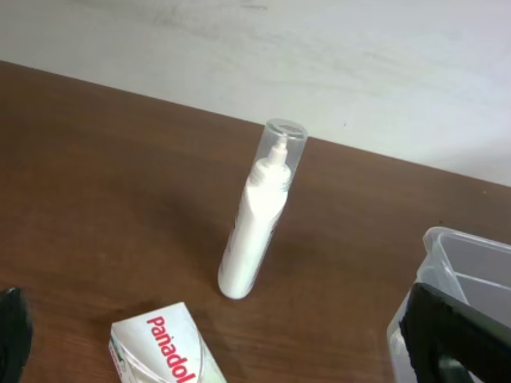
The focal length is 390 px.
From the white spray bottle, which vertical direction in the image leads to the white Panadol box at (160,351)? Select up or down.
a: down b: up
a
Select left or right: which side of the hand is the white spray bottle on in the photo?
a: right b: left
a
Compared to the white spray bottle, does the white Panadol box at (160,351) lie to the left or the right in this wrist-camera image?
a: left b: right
a
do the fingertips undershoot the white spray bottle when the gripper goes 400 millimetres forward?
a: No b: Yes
a
